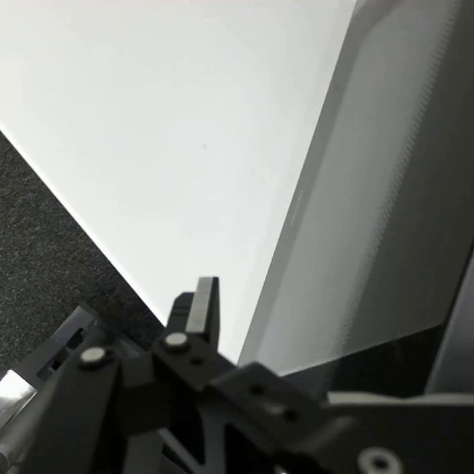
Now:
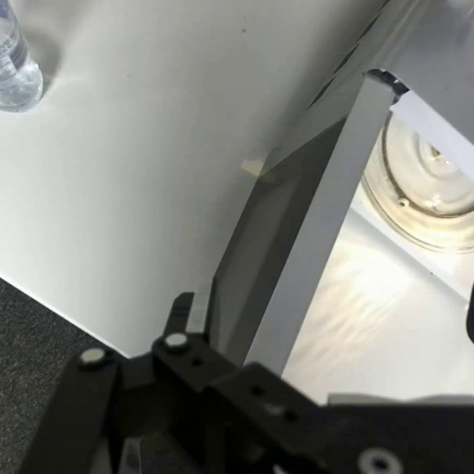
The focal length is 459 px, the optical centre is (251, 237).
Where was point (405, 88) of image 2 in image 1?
out of view
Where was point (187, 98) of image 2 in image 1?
out of view
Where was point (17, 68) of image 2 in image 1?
out of view
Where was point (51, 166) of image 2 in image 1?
out of view
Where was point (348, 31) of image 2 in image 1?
out of view
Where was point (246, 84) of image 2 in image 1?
out of view
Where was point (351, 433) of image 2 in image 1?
on the gripper
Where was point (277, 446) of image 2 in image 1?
on the gripper
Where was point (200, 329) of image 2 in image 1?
on the gripper
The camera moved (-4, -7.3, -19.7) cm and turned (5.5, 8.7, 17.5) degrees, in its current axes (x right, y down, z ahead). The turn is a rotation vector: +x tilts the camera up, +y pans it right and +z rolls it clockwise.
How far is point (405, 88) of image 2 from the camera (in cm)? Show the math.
Match in image 1: out of view, so can't triangulate
Depth ≈ 34.1 cm
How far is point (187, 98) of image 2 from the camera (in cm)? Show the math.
Match in image 1: out of view, so can't triangulate
Depth ≈ 54.4 cm
